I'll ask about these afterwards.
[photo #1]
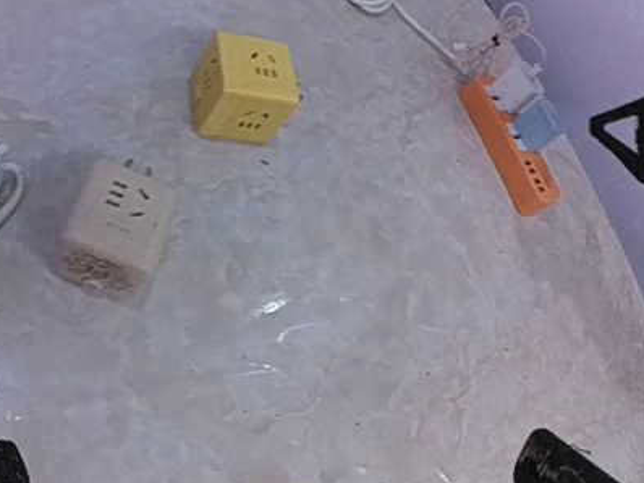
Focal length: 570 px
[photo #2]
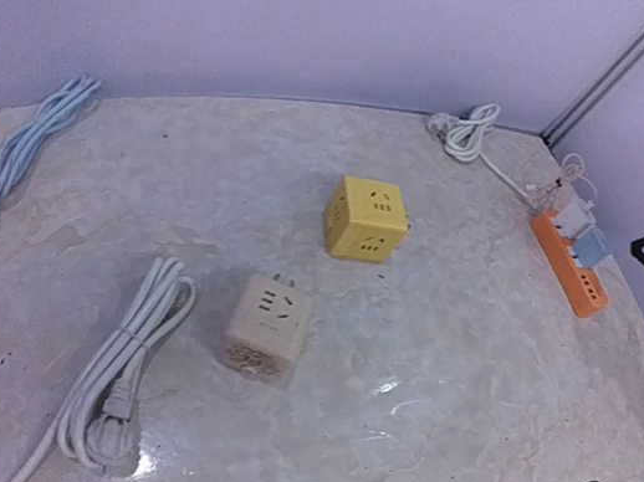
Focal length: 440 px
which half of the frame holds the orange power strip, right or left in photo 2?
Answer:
right
